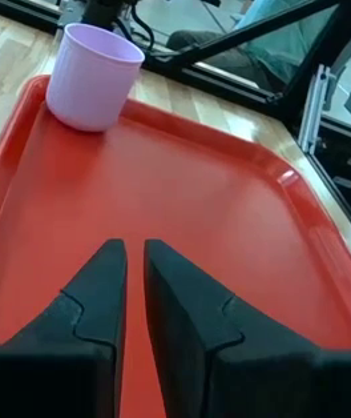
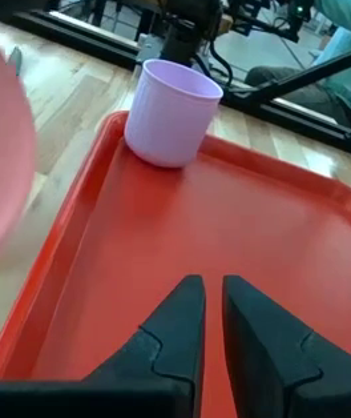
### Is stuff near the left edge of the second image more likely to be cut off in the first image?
yes

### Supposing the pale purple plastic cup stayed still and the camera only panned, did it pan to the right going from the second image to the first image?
yes

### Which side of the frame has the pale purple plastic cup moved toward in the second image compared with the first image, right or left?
right

